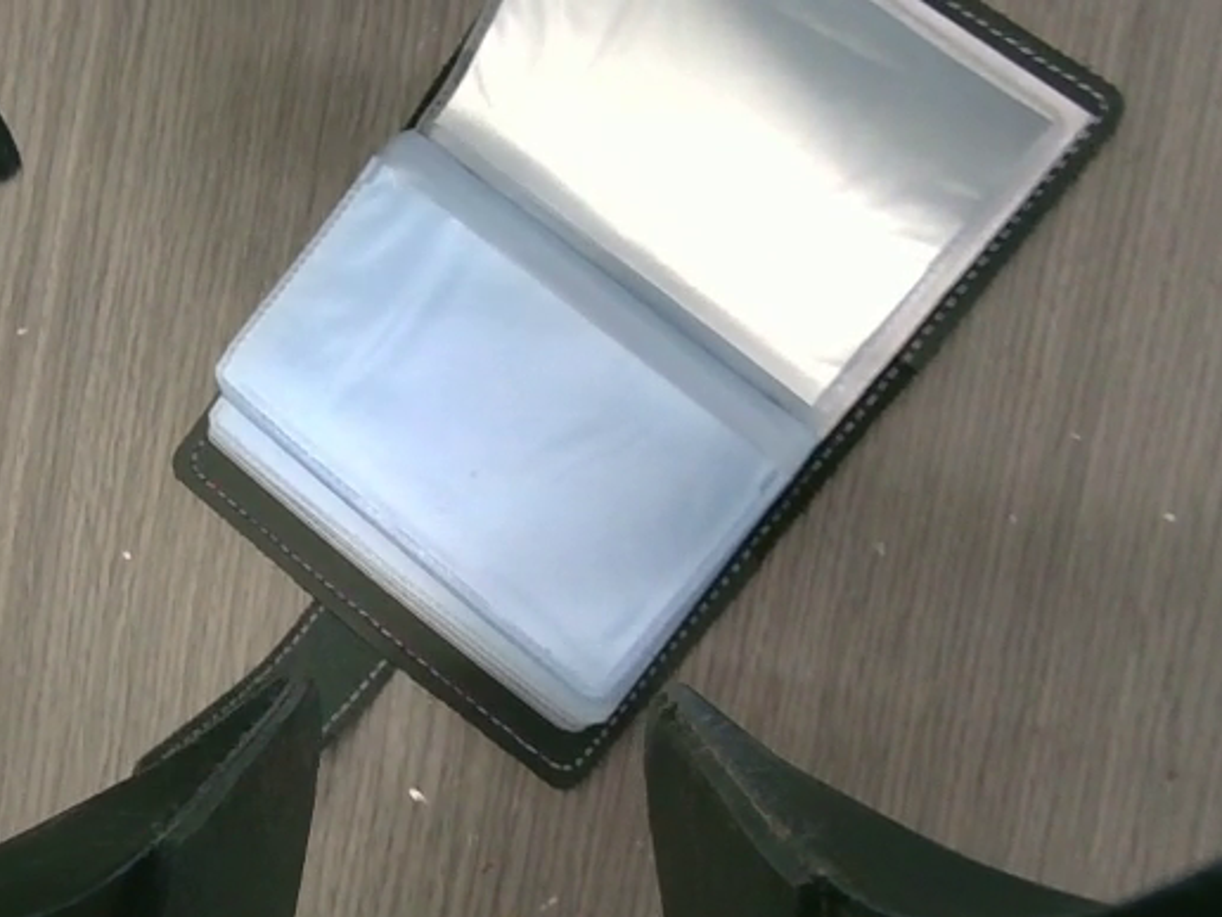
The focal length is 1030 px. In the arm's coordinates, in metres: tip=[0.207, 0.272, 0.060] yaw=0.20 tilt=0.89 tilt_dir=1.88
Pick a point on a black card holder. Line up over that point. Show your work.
Black card holder: pixel (560, 752)
Where the gripper would land: (506, 681)
Error right in the image ≈ 0.009 m
Error up in the image ≈ -0.014 m
Image right, in the arm's axes = (cos(yaw), sin(yaw)) = (cos(0.20), sin(0.20)) = (0.980, 0.199)
Image up, in the arm's axes = (-sin(yaw), cos(yaw)) = (-0.199, 0.980)
Move = error right × image right + error up × image up = 0.009 × (0.980, 0.199) + (-0.014) × (-0.199, 0.980) = (0.012, -0.012) m
Target = tip + move = (0.207, 0.272) + (0.012, -0.012) = (0.219, 0.260) m
Distance to move = √(0.012² + (-0.012)²) = 0.017 m
Lined up already (within 0.02 m)? 0.017 < 0.02, so yes
